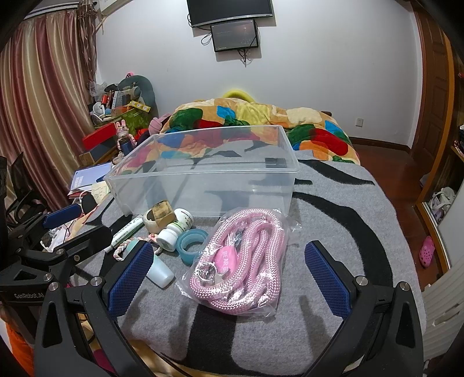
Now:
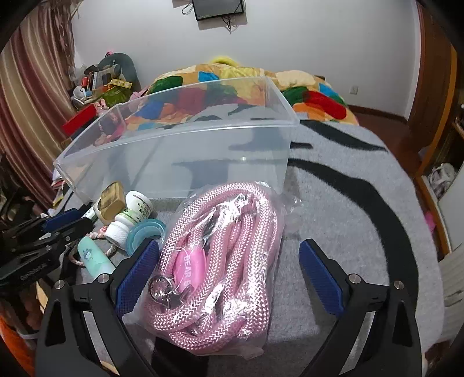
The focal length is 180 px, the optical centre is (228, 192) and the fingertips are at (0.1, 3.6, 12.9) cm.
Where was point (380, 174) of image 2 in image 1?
[363, 202]
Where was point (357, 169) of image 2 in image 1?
[345, 200]
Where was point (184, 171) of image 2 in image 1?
[215, 197]
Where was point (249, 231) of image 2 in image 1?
[266, 240]
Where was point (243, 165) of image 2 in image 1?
[259, 195]
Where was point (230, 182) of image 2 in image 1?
[251, 207]
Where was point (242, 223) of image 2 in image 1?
[260, 234]
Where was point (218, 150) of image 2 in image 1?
[240, 184]
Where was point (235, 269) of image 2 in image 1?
[256, 262]
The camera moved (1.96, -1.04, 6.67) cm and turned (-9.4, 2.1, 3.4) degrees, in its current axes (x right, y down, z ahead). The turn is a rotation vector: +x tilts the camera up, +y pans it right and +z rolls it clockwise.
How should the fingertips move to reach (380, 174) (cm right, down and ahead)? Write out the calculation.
Match in image 1: (363, 202)
Lens distortion: too large to triangulate
Depth ≈ 14.9 cm
Right of the camera ≈ 17.4 cm
Down from the camera ≈ -2.1 cm
From the fingertips = (right, down, depth) - fingertips = (17.4, -2.1, 14.9) - (0.1, 3.6, 12.9) = (17.3, -5.7, 2.0) cm
Between the fingers? no
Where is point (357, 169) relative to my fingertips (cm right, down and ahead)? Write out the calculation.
Match in image 1: (345, 200)
Lens distortion: too large to triangulate
Depth ≈ 16.1 cm
Right of the camera ≈ 14.5 cm
Down from the camera ≈ -2.5 cm
From the fingertips = (right, down, depth) - fingertips = (14.5, -2.5, 16.1) - (0.1, 3.6, 12.9) = (14.4, -6.1, 3.2) cm
Between the fingers? no
